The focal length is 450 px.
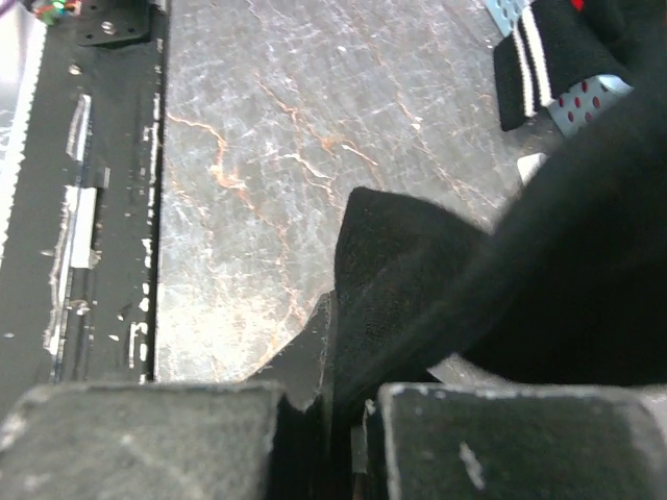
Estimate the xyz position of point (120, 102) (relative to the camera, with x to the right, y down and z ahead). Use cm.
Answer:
(-18.8, -13.0, 40.3)

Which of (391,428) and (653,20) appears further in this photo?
(653,20)

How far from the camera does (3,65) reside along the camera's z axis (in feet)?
1.426

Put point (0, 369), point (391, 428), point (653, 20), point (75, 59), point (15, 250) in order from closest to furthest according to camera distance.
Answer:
point (391, 428), point (653, 20), point (0, 369), point (15, 250), point (75, 59)

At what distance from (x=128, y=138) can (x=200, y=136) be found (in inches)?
2.43

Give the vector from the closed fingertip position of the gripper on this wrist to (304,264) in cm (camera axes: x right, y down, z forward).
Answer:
(-2.4, -0.7, 17.5)

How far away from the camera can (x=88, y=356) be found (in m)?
0.311

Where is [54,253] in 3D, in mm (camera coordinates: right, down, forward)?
(-209, 3, 343)

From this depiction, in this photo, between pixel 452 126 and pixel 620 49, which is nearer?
pixel 620 49

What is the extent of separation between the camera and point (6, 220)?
360 millimetres

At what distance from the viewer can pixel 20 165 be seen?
0.381 m

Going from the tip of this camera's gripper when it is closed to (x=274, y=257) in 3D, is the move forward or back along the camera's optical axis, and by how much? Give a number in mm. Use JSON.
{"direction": "forward", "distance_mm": 179}

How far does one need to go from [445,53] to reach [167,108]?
0.249m

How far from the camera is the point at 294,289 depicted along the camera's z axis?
1.041ft

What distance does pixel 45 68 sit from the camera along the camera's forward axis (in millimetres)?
427

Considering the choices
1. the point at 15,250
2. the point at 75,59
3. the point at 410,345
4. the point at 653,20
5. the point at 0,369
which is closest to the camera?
the point at 410,345

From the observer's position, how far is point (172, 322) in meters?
0.316

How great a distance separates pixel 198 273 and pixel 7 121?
0.241 m

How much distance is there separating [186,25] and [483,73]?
11.22 inches

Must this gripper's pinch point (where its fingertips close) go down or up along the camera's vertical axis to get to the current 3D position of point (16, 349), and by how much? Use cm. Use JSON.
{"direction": "down", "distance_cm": 5.1}

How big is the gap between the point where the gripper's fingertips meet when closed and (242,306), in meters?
0.180

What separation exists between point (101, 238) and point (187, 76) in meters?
0.167

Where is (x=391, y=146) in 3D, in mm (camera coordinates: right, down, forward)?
(47, -83, 359)

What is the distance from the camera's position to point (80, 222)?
354 mm

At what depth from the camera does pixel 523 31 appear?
311mm

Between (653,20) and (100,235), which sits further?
(100,235)

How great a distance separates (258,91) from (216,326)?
21.0cm
